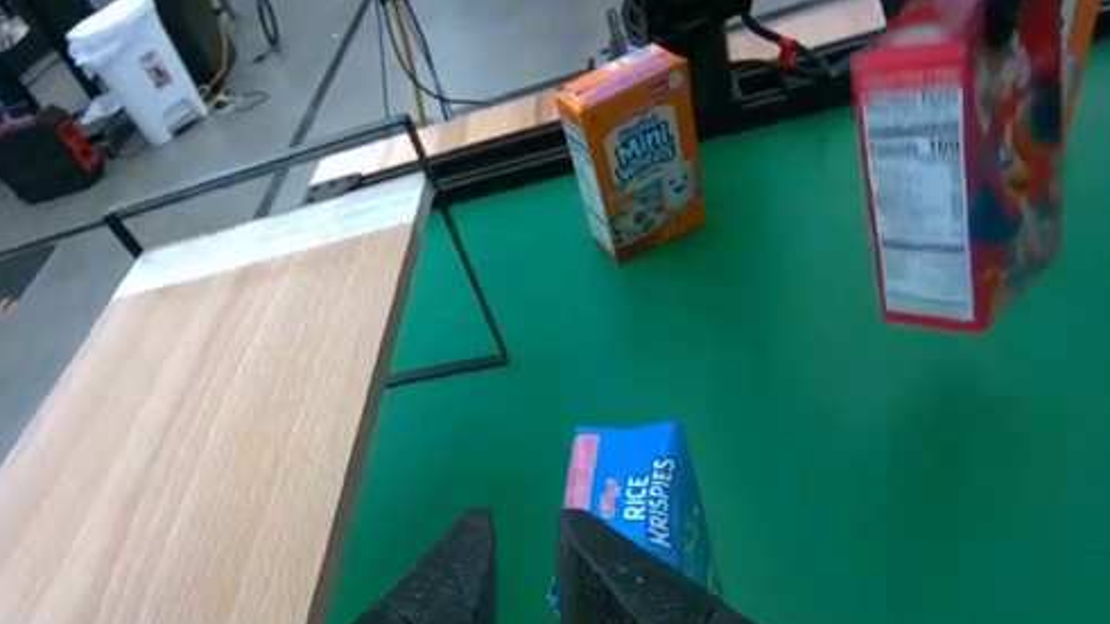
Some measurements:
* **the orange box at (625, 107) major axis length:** 12 centimeters.
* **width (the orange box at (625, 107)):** 8 centimeters.
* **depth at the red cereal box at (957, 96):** 26 centimeters.
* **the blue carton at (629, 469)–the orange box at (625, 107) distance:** 29 centimeters.
